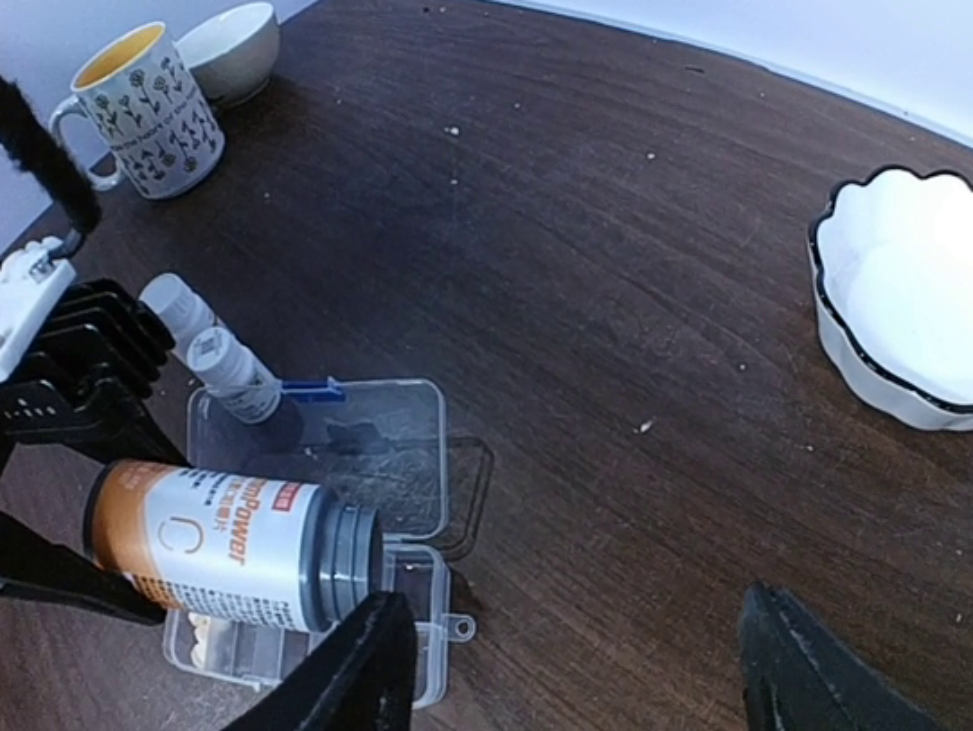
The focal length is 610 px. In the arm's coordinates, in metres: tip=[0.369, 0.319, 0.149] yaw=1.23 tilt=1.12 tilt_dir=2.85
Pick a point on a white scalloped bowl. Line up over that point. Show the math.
White scalloped bowl: at (950, 317)
Going straight down, the gripper lands at: (618, 680)
Error right in the image ~ 0.175 m
Error up in the image ~ 0.142 m
Image right, in the arm's axes = (cos(yaw), sin(yaw)) = (cos(1.23), sin(1.23)) = (0.334, 0.942)
Image up, in the arm's axes = (-sin(yaw), cos(yaw)) = (-0.942, 0.334)
Move = error right * image right + error up * image up = 0.175 * (0.334, 0.942) + 0.142 * (-0.942, 0.334) = (-0.075, 0.212) m
Target = tip + move = (0.369, 0.319) + (-0.075, 0.212) = (0.294, 0.531) m
Length of the move = sqrt((-0.075)**2 + 0.212**2) = 0.225 m
Lined up before moving (within 0.02 m)? 0.225 >= 0.02, so no
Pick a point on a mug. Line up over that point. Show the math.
Mug: at (135, 89)
Going straight down, the gripper lands at: (618, 680)
Error right in the image ~ -0.308 m
Error up in the image ~ 0.314 m
Image right, in the arm's axes = (cos(yaw), sin(yaw)) = (cos(1.23), sin(1.23)) = (0.334, 0.942)
Image up, in the arm's axes = (-sin(yaw), cos(yaw)) = (-0.942, 0.334)
Move = error right * image right + error up * image up = -0.308 * (0.334, 0.942) + 0.314 * (-0.942, 0.334) = (-0.399, -0.185) m
Target = tip + move = (0.369, 0.319) + (-0.399, -0.185) = (-0.030, 0.134) m
Length of the move = sqrt((-0.399)**2 + (-0.185)**2) = 0.440 m
Lined up before moving (within 0.02 m)? 0.440 >= 0.02, so no
